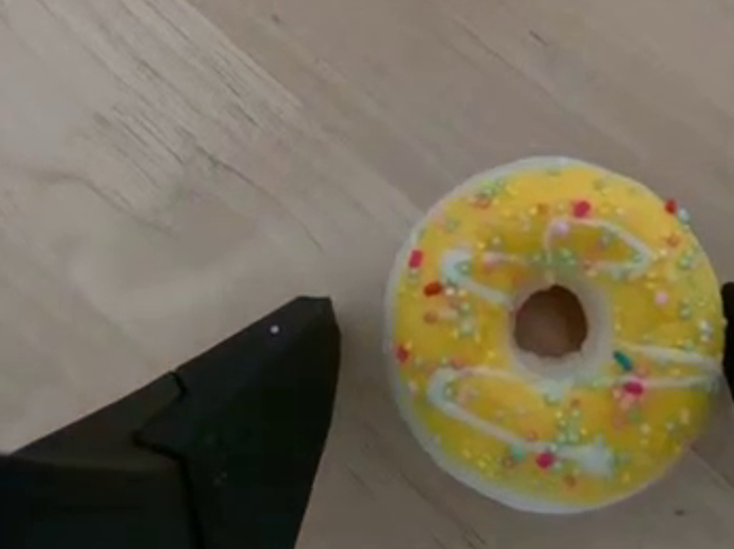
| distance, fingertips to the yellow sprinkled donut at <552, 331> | 1.5 centimeters. |
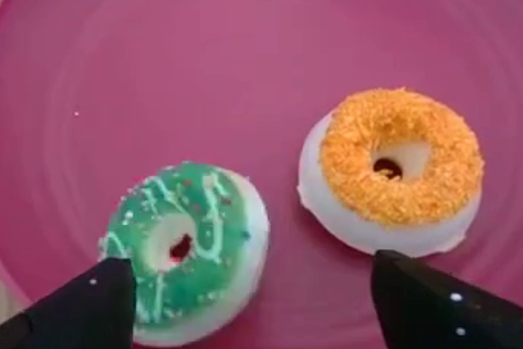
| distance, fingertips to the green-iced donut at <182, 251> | 2.5 centimeters. |
